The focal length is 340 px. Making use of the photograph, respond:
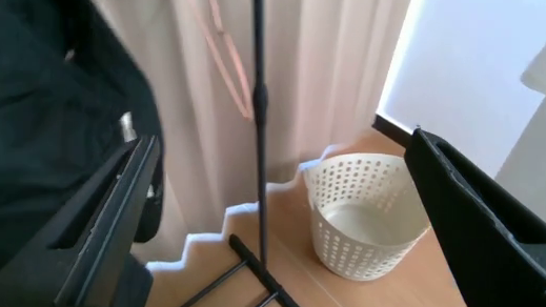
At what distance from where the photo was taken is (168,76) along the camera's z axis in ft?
2.669

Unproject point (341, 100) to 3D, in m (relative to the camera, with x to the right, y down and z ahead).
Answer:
(0.279, -0.222, 1.463)

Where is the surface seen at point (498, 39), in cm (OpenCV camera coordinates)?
(77.0, -39.2, 123.1)

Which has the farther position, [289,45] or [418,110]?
[418,110]

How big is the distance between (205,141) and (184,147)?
0.207 feet

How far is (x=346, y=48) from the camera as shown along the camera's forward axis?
1.265 meters

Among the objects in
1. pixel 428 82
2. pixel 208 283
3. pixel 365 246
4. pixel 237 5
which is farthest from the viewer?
pixel 428 82

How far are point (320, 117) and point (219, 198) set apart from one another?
1.725 feet

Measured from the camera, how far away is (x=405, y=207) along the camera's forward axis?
4.288 ft

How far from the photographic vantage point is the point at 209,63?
3.057 feet

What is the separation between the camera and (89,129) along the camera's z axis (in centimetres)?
38.7

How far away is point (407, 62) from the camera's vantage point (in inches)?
60.53

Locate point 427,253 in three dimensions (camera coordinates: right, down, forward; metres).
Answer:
(0.592, 0.388, 1.358)

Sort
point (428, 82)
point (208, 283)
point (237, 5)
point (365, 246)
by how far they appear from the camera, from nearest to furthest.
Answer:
point (237, 5)
point (365, 246)
point (208, 283)
point (428, 82)

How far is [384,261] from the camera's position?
1.103m

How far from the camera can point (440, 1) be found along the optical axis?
1.315 meters

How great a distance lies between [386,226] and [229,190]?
634 millimetres

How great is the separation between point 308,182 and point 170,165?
1.525 ft

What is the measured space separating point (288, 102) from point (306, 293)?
68.3cm

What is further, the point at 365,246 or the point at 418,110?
the point at 418,110

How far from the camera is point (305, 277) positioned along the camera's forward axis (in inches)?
50.38

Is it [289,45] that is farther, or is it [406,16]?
[406,16]

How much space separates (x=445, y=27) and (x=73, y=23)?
1.313 meters
